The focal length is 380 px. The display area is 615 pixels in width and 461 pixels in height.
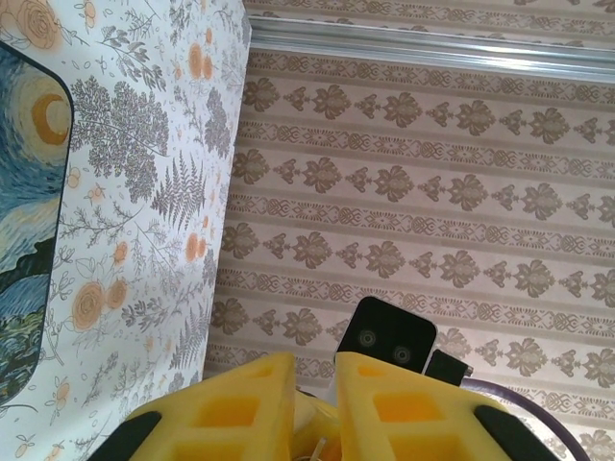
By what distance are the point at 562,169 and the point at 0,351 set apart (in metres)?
0.808

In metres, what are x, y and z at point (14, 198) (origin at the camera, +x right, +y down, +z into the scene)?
(-0.106, -0.012, 0.133)

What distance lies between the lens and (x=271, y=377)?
7.6 cm

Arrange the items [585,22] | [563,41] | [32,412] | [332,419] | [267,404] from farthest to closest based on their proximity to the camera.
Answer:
1. [563,41]
2. [585,22]
3. [32,412]
4. [332,419]
5. [267,404]

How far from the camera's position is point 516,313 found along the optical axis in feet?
2.194

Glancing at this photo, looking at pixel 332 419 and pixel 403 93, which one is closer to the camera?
pixel 332 419

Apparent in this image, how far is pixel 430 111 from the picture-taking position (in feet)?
2.295

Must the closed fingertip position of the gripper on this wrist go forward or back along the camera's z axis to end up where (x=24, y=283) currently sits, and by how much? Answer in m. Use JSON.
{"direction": "forward", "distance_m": 0.048}

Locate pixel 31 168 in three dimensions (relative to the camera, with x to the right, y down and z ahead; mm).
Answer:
(-104, -23, 138)

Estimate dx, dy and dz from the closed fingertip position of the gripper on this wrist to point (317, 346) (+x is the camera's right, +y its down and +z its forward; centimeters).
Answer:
(1.1, 17.5, 58.7)

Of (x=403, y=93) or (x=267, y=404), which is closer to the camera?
(x=267, y=404)

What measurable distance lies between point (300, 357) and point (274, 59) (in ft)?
1.863

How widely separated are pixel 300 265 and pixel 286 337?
0.438 ft

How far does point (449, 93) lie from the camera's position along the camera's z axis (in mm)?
700

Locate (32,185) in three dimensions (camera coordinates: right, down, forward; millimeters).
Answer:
(-105, -17, 140)

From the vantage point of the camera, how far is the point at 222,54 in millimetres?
536

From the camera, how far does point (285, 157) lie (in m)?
0.707

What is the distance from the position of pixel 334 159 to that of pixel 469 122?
0.260 meters

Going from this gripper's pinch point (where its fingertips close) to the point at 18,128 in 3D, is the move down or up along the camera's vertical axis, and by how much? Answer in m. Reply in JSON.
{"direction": "up", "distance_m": 0.071}

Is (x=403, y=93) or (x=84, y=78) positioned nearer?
(x=84, y=78)

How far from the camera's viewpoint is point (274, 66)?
72.1 centimetres

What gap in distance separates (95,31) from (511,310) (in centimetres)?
71.6

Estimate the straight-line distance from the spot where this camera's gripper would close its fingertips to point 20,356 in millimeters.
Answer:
127

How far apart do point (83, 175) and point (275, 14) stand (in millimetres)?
546

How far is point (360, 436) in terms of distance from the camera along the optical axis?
60 mm

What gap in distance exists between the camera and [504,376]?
0.663 m

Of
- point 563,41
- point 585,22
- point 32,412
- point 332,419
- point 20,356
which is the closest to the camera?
point 332,419
